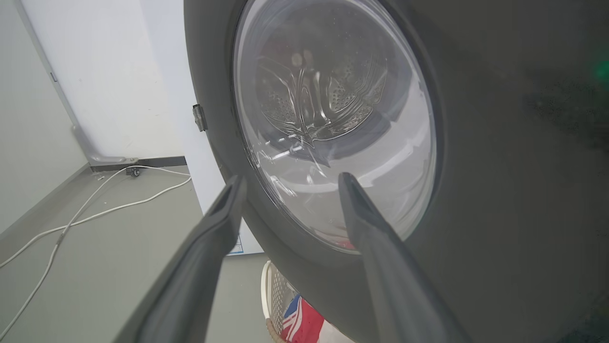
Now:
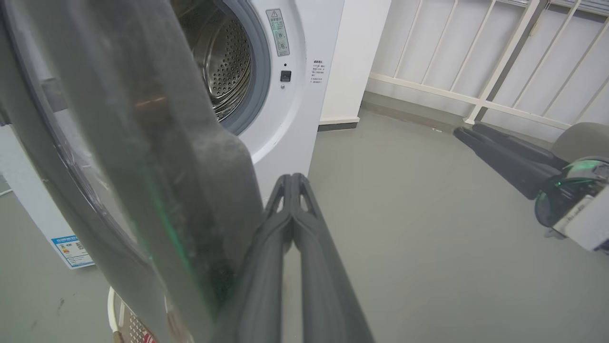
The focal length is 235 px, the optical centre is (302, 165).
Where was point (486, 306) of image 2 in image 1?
out of view
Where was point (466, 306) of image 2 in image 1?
out of view
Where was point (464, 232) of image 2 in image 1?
out of view
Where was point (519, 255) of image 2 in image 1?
out of view
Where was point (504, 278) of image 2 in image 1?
out of view
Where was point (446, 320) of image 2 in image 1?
out of view
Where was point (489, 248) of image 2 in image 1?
out of view
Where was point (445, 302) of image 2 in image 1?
out of view
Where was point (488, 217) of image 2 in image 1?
out of view
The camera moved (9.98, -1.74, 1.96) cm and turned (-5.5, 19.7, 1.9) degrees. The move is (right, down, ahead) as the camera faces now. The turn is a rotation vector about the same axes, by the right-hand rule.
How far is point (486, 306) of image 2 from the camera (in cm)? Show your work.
In image 1: out of view, so can't triangulate
Depth by eye ≈ 63.7 cm
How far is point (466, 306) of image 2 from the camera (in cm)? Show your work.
In image 1: out of view, so can't triangulate
Depth by eye ≈ 63.3 cm
